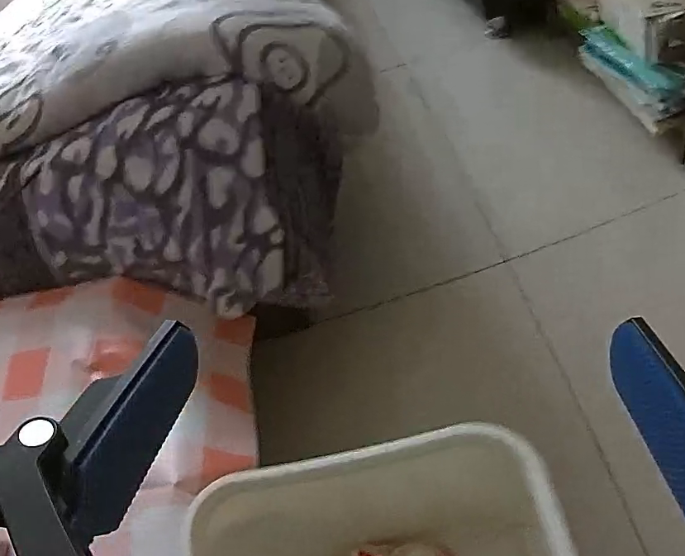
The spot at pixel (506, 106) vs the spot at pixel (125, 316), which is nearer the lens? The spot at pixel (125, 316).
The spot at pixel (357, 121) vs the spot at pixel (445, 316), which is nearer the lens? The spot at pixel (357, 121).
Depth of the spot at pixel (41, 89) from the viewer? 48.3 cm.
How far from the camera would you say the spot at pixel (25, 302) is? 49.0 cm.
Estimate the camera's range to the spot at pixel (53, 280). 50.1 cm.
